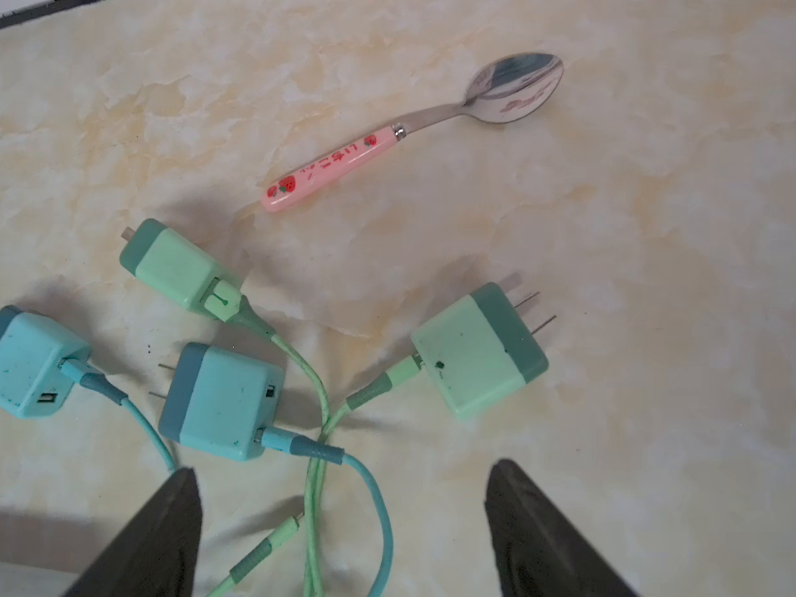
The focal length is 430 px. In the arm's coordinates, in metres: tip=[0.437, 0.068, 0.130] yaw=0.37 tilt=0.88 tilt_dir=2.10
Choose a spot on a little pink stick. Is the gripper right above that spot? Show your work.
Little pink stick: at (298, 184)
Going straight down, the gripper lands at: (392, 464)
Gap right in the picture ≈ -0.046 m
Gap up in the picture ≈ 0.131 m
Picture right, in the arm's axes = (cos(yaw), sin(yaw)) = (cos(0.37), sin(0.37)) = (0.932, 0.362)
Picture up, in the arm's axes = (-sin(yaw), cos(yaw)) = (-0.362, 0.932)
Move = gap right × picture right + gap up × picture up = -0.046 × (0.932, 0.362) + 0.131 × (-0.362, 0.932) = (-0.090, 0.105) m
Target = tip + move = (0.437, 0.068) + (-0.090, 0.105) = (0.347, 0.173) m
Length of the move = √((-0.090)² + 0.105²) = 0.138 m
Lined up (within 0.02 m)? 0.138 ≥ 0.02, so no
